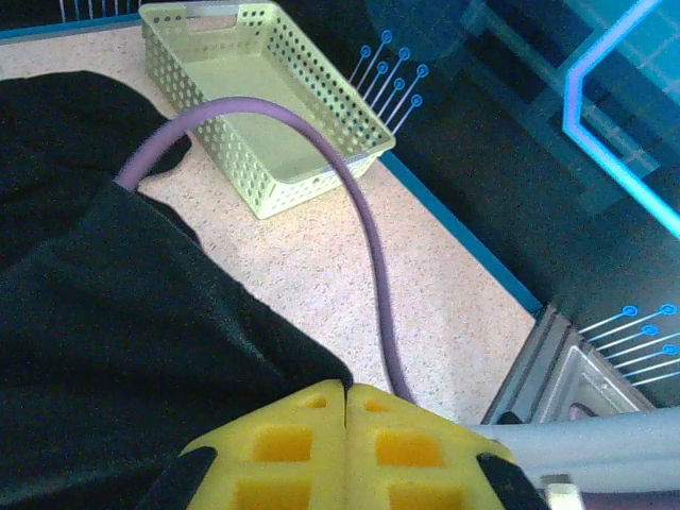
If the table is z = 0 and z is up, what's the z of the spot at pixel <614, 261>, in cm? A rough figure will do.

12 centimeters

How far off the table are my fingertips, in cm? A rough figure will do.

32 centimeters

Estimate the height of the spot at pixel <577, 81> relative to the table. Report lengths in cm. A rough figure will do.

25 centimeters

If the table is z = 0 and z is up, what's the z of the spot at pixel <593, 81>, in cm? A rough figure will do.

26 centimeters

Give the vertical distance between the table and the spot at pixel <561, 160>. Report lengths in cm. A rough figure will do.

17 centimeters

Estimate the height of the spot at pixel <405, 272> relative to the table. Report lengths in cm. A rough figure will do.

0 centimeters

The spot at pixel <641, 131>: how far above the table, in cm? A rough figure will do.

25 centimeters

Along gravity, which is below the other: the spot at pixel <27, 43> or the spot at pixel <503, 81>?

the spot at pixel <27, 43>

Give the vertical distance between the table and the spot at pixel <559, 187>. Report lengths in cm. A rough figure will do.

14 centimeters

